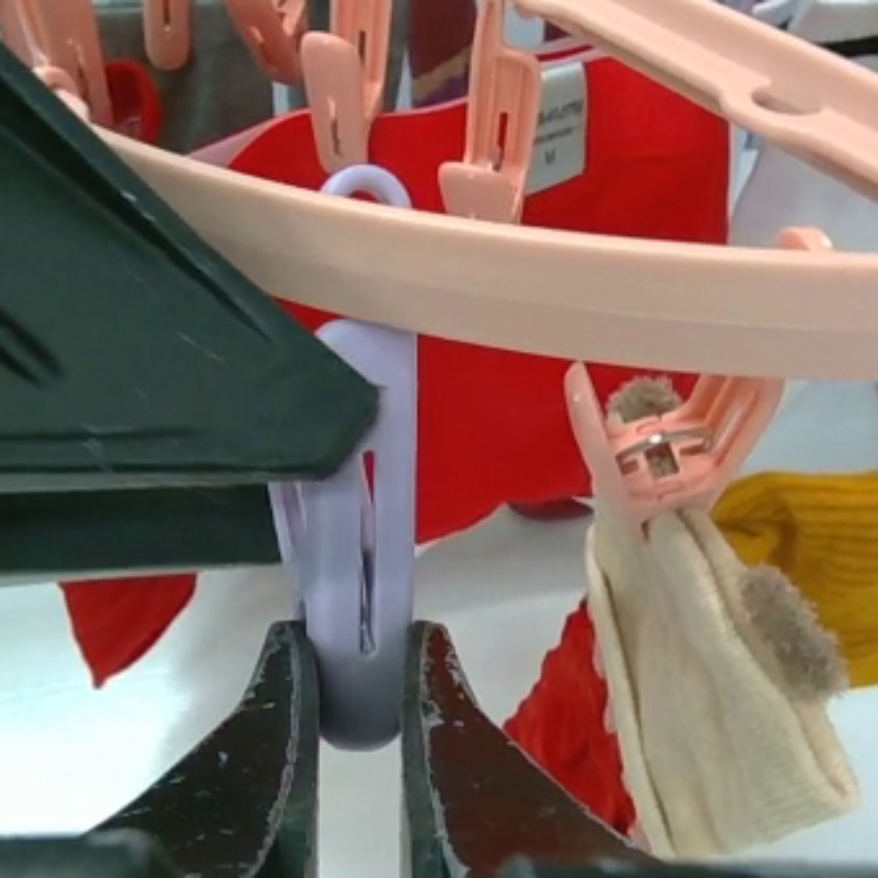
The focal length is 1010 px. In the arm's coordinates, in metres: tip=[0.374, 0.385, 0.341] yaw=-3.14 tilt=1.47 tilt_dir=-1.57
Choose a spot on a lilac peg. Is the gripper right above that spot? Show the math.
Lilac peg: pixel (354, 544)
Where the gripper would land: (371, 650)
Error right in the image ≈ -0.004 m
Error up in the image ≈ 0.006 m
Image right, in the arm's axes = (cos(yaw), sin(yaw)) = (cos(-3.14), sin(-3.14)) = (-1.000, -0.002)
Image up, in the arm's axes = (-sin(yaw), cos(yaw)) = (0.002, -1.000)
Move = error right × image right + error up × image up = -0.004 × (-1.000, -0.002) + 0.006 × (0.002, -1.000) = (0.004, -0.006) m
Goal = tip + move = (0.374, 0.385) + (0.004, -0.006) = (0.378, 0.379) m
Distance to move = √(0.004² + (-0.006)²) = 0.007 m
Lined up (within 0.02 m)? 0.007 < 0.02, so yes
